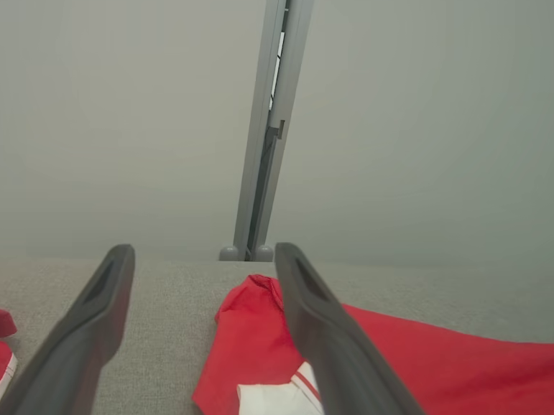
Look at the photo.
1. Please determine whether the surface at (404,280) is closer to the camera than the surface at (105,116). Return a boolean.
true
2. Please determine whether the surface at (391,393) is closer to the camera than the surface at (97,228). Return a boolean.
true
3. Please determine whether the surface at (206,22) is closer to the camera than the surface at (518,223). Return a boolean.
true
